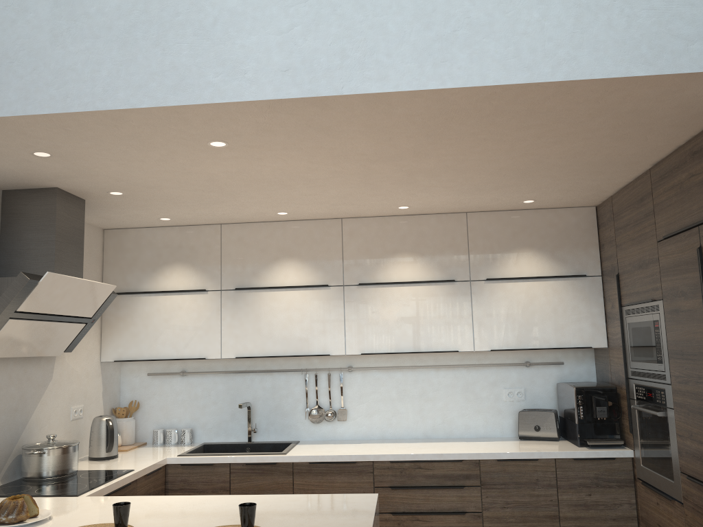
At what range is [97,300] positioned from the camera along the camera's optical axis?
3590 mm

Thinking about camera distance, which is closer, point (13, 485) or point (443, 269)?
point (13, 485)

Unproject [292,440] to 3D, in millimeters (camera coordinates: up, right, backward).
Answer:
(-1273, -428, -4385)

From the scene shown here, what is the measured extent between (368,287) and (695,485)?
7.13 ft

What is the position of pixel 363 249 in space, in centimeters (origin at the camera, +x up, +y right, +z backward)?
(10, 8, -420)

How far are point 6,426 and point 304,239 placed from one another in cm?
209

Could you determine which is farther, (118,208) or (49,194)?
(118,208)

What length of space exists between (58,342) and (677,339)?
3.33 meters

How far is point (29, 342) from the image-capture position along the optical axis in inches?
128

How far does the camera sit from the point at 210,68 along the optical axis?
87.7 inches

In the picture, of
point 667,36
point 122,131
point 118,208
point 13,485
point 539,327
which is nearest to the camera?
point 667,36

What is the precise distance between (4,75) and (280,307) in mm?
2302

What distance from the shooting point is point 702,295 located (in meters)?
2.67

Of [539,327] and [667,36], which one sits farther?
[539,327]

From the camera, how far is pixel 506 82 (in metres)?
2.12

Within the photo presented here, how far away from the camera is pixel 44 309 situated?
3.15 meters

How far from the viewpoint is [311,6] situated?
2.23 meters

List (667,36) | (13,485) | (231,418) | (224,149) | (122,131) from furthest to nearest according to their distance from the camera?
(231,418)
(13,485)
(224,149)
(122,131)
(667,36)

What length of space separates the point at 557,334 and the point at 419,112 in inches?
88.6

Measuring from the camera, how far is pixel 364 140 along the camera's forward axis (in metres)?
2.66

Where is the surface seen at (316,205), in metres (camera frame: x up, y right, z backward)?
(0.37, -0.22, -3.85)

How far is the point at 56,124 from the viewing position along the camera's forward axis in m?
2.37

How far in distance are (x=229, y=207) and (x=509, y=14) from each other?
2.20 m
